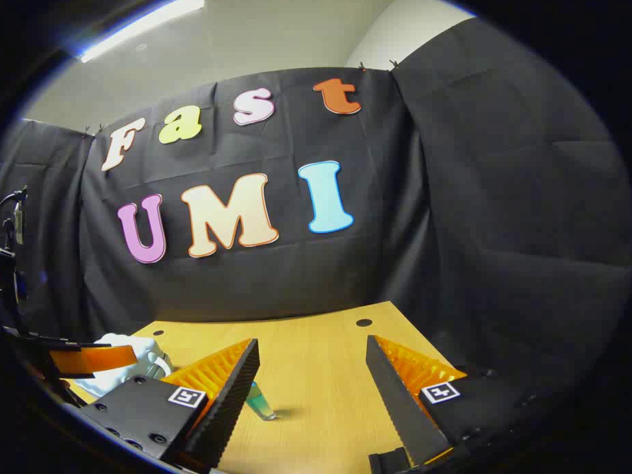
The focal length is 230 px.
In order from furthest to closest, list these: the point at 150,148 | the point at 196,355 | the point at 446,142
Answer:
the point at 150,148, the point at 446,142, the point at 196,355

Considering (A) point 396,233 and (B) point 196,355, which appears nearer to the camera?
(B) point 196,355

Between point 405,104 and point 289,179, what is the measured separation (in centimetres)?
81.0

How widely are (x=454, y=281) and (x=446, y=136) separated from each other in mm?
695

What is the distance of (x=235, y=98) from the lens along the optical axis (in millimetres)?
918

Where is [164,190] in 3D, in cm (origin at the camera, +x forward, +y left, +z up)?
(82.0, 69.2, 24.9)

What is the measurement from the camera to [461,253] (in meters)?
0.747

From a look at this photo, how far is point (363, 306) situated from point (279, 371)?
1.573 ft

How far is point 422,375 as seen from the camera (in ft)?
0.274

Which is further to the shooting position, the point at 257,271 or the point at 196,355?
the point at 257,271

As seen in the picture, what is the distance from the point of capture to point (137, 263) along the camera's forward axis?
31.30 inches

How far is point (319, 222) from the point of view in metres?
0.855

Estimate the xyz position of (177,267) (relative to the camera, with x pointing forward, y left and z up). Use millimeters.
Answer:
(803, 591, -143)

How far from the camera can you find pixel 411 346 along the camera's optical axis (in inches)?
19.78

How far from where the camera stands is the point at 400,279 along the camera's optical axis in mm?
874

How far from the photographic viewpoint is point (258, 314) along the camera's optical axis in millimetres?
834

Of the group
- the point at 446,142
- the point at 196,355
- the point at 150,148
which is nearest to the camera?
the point at 196,355

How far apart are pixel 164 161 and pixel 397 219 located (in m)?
1.138

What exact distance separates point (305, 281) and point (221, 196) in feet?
1.706

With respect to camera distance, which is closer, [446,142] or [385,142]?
[446,142]

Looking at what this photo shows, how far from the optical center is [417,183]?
887 mm

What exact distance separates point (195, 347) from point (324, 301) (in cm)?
54.9

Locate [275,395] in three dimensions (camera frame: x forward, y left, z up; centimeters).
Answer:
(38.4, 9.3, -42.0)
